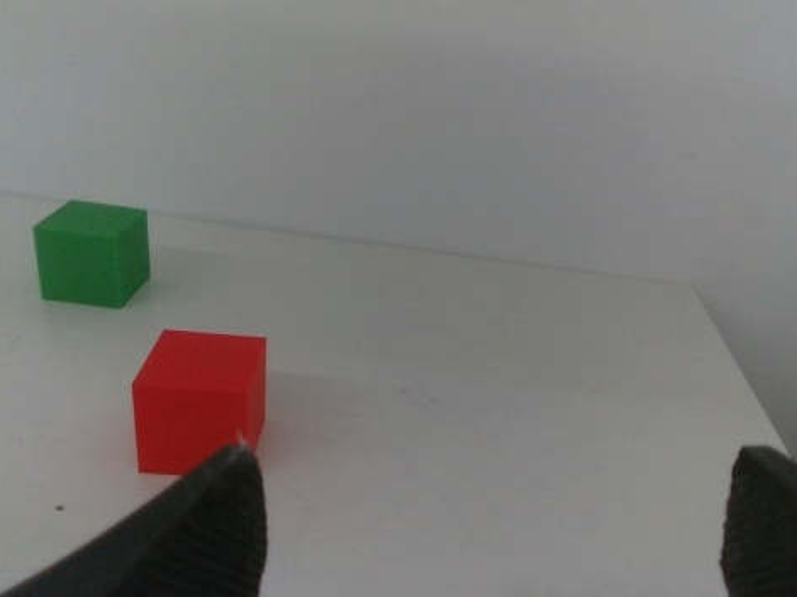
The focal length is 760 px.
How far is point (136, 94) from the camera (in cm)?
60.3
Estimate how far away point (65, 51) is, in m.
0.590
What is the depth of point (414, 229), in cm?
64.9
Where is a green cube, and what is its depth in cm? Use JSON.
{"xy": [92, 243], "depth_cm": 48.4}
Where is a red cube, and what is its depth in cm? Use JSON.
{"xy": [197, 385], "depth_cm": 34.8}
